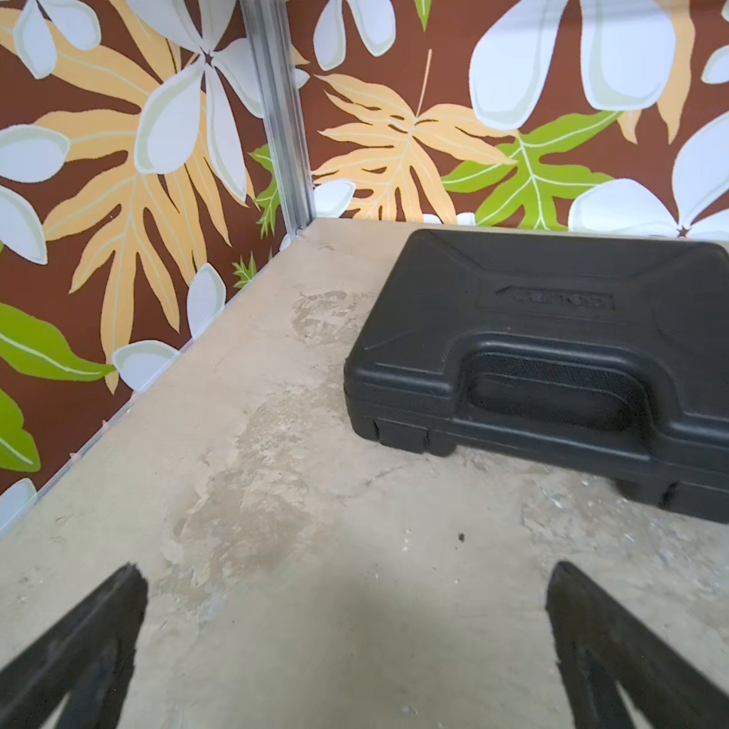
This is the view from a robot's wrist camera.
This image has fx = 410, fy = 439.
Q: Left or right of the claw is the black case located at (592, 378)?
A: right
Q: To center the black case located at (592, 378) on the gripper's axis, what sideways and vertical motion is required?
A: right: 135 mm, down: 23 mm
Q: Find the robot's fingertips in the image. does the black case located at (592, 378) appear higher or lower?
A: higher
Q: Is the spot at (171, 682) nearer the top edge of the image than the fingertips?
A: no
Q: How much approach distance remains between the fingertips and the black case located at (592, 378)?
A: 135 mm
